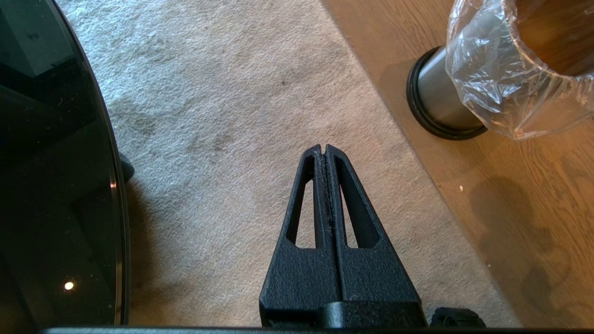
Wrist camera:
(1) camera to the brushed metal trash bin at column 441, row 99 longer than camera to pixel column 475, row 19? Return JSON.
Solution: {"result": true}
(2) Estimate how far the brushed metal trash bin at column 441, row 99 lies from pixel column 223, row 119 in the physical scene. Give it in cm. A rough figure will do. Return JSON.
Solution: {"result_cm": 48}
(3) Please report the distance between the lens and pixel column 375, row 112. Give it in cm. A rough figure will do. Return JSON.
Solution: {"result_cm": 72}
